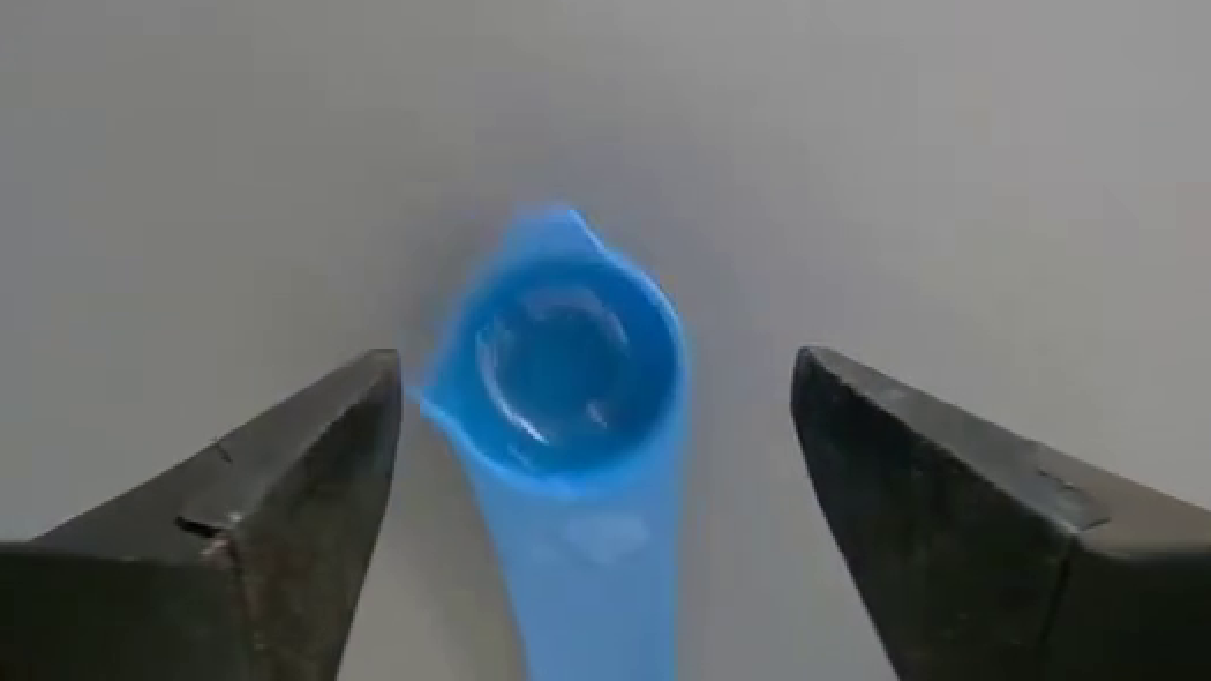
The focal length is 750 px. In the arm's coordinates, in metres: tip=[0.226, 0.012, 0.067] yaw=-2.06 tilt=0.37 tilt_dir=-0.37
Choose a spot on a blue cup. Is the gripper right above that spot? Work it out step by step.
Blue cup: at (561, 370)
Spot straight below the gripper: (608, 354)
Error right in the picture ~ -0.011 m
Error up in the picture ~ -0.003 m
Picture right, in the arm's axes = (cos(yaw), sin(yaw)) = (cos(-2.06), sin(-2.06)) = (-0.470, -0.883)
Picture up, in the arm's axes = (-sin(yaw), cos(yaw)) = (0.883, -0.470)
Move = error right * picture right + error up * picture up = -0.011 * (-0.470, -0.883) + (-0.003) * (0.883, -0.470) = (0.003, 0.011) m
New position = tip + move = (0.226, 0.012) + (0.003, 0.011) = (0.229, 0.023) m
Distance to move = sqrt(0.003**2 + 0.011**2) = 0.011 m
Lined up (within 0.02 m)? 0.011 < 0.02, so yes
